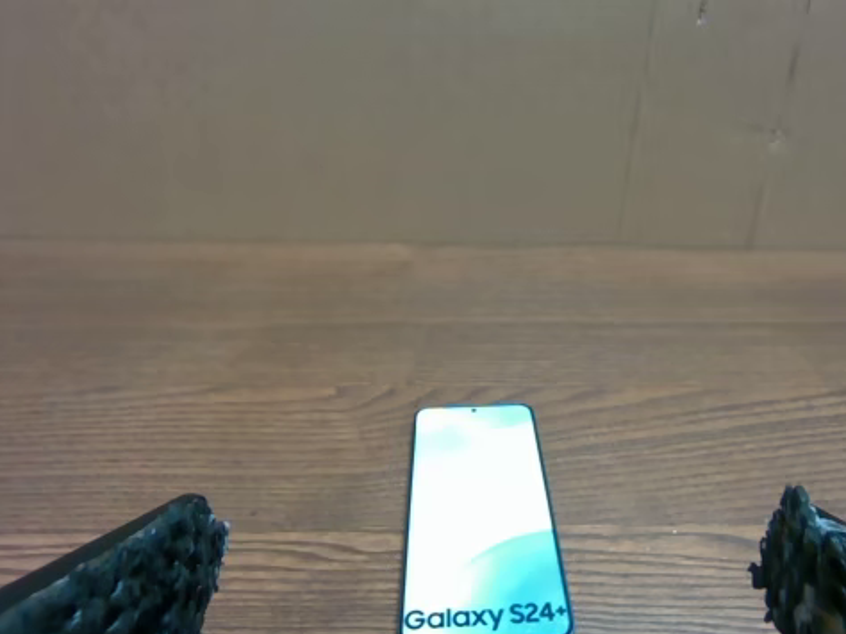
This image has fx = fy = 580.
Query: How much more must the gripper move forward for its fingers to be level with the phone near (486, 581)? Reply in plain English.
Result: 11.5 cm or so.
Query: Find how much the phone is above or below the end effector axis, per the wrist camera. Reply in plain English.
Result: Moving 15.0 cm down aligns it.
